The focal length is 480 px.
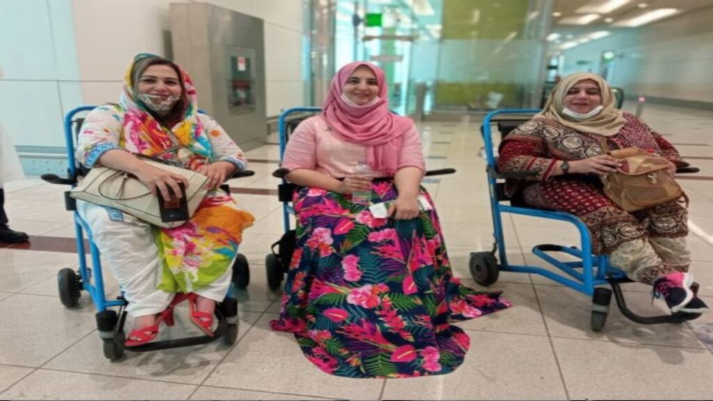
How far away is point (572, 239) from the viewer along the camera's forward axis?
10.3 ft

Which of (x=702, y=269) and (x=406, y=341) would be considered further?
(x=702, y=269)

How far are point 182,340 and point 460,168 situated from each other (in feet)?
14.5

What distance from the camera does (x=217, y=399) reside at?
1531 millimetres

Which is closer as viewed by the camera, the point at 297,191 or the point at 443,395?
the point at 443,395

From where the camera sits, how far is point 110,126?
1835 millimetres

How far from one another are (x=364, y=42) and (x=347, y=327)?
10996mm

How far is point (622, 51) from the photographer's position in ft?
75.8

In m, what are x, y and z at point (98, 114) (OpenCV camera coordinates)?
(-0.99, -0.33, 1.85)

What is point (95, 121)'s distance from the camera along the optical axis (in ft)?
5.98

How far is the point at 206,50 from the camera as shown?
5.54 metres

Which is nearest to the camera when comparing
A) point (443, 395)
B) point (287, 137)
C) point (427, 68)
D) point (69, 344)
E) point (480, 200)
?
point (443, 395)

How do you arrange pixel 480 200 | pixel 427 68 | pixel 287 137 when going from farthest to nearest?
pixel 427 68 → pixel 480 200 → pixel 287 137

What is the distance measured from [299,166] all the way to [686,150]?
7241mm

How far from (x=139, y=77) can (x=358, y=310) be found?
47.7 inches

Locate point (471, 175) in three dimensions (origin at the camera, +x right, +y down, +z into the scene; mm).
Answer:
(1247, -267, 5223)

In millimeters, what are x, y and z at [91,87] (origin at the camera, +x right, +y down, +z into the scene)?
(-2470, -1055, 4500)

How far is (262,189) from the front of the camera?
450cm

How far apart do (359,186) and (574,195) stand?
3.05ft

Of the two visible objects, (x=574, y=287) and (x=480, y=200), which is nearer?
(x=574, y=287)

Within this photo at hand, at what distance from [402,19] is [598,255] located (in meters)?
11.6

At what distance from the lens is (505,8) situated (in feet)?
40.3

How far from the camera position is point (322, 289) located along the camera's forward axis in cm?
187
